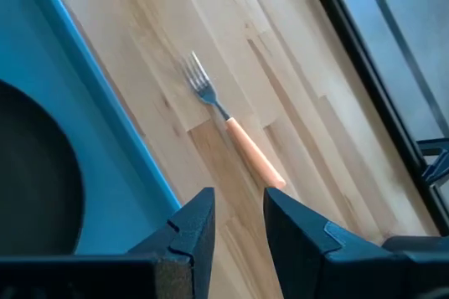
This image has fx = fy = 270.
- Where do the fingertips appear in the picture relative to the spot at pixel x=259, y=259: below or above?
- In the picture, the fingertips are above the spot at pixel x=259, y=259.
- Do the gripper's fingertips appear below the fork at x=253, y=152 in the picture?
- Yes.
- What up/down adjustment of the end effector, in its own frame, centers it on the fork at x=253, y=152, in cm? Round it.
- For the arm to point straight at the fork at x=253, y=152, its up/down shift in the end effector's frame is 7 cm down.
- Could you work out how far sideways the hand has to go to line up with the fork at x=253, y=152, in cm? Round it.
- Roughly 4 cm to the right for the fork at x=253, y=152.
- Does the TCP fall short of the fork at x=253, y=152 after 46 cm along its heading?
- no
